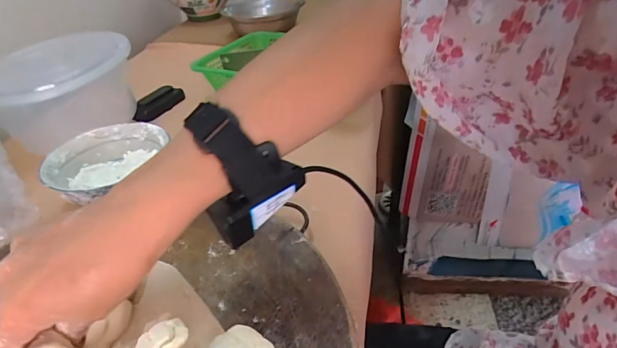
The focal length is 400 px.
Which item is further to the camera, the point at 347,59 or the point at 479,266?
the point at 479,266

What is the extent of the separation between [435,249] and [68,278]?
3.370 ft

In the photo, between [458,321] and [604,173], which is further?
[458,321]

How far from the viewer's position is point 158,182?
0.224 meters

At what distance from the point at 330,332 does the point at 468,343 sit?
0.755ft

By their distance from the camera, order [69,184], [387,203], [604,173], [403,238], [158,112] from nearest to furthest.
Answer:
[604,173] < [69,184] < [158,112] < [403,238] < [387,203]

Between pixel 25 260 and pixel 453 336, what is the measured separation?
0.426m

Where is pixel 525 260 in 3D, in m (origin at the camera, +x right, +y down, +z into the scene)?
(0.571, 0.226, 1.087)

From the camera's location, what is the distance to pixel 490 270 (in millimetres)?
1131

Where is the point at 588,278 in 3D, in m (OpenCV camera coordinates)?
(0.137, 0.051, 0.203)

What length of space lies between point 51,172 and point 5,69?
0.222 m

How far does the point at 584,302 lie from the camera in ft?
0.724

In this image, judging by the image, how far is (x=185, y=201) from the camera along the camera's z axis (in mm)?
228

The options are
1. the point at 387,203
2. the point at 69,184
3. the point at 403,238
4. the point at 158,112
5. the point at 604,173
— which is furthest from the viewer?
the point at 387,203

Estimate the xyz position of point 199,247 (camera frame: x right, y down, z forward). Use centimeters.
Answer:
(-10.3, 6.8, 36.8)

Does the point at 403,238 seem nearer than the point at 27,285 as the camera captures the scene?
No

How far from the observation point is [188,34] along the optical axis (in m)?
0.991

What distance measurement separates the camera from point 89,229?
0.726ft

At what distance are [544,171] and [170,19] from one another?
1.173m

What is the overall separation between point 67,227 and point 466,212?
37.57 inches

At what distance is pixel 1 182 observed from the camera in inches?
17.21

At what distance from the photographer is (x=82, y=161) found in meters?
0.505

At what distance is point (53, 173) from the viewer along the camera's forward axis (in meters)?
0.459
